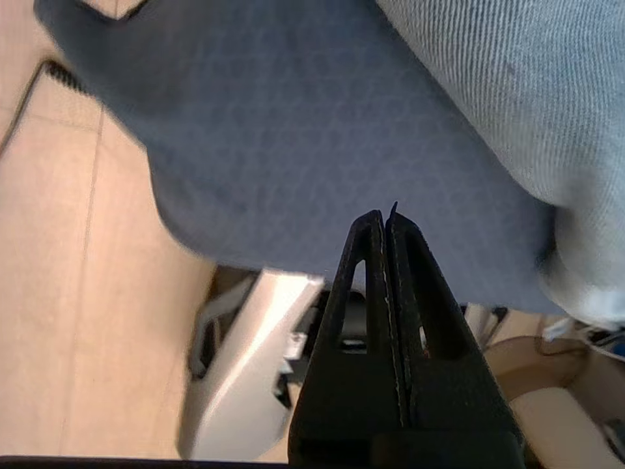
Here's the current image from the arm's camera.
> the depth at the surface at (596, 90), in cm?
~13.3 centimetres.
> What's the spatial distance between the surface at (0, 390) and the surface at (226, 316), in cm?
~58.3 centimetres.
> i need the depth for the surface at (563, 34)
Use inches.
~4.8 inches.
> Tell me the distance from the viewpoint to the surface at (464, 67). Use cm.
~13.1 centimetres.
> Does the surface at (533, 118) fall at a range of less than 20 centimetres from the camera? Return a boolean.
True
